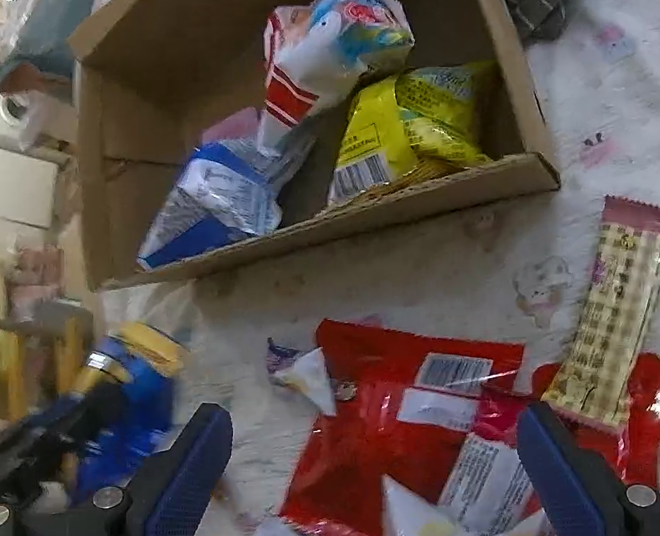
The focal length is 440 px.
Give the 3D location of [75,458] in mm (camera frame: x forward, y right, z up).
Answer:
(164, -122, -86)

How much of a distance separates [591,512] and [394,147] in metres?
0.15

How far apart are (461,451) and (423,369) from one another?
0.139ft

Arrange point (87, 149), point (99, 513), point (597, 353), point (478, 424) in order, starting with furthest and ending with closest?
point (87, 149) > point (478, 424) > point (597, 353) > point (99, 513)

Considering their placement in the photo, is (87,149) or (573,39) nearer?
(573,39)

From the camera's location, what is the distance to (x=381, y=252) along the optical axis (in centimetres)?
23.4

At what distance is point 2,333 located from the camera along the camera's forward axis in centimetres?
157.8

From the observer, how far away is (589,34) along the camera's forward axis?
0.18 metres

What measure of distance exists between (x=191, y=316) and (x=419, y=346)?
7.52 inches

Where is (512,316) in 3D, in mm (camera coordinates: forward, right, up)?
(184, 82, -21)

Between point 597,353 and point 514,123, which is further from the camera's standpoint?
point 514,123

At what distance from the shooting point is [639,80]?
161mm

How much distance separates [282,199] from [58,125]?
2.890 feet

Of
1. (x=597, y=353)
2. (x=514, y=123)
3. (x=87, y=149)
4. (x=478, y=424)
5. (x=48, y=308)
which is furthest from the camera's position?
(x=48, y=308)

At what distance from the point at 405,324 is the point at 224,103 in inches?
8.97

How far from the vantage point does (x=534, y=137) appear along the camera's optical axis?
116 millimetres

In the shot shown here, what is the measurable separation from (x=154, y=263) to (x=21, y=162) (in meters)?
2.77

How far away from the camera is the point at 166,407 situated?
0.654 feet

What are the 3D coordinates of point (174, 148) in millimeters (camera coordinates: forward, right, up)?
(344, -133, 102)

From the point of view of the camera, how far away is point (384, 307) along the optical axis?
22.7 centimetres

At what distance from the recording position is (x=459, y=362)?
0.615 feet

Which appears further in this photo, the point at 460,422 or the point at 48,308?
the point at 48,308

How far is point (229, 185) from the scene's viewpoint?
238mm
